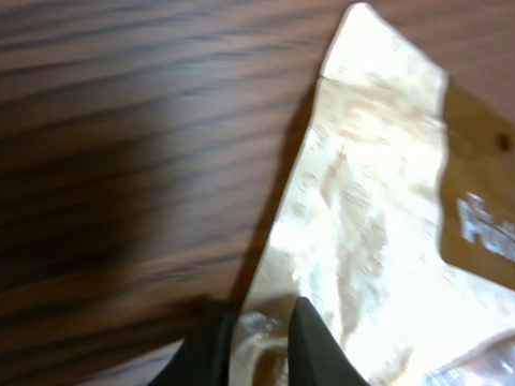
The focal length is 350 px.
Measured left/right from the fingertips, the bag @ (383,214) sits 0.04 m right.
